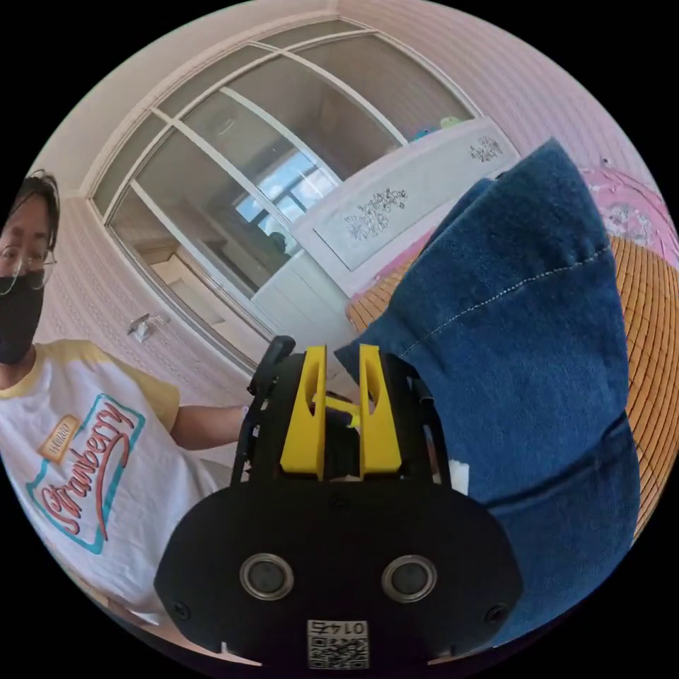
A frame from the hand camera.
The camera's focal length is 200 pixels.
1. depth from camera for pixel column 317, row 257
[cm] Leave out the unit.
93.0
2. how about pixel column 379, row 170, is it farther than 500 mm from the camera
Yep.
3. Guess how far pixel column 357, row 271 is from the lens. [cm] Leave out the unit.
97.4
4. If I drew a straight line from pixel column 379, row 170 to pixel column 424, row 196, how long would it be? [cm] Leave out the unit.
27.4
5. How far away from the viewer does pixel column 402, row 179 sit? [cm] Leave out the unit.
78.2
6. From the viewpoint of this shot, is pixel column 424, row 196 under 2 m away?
Yep.
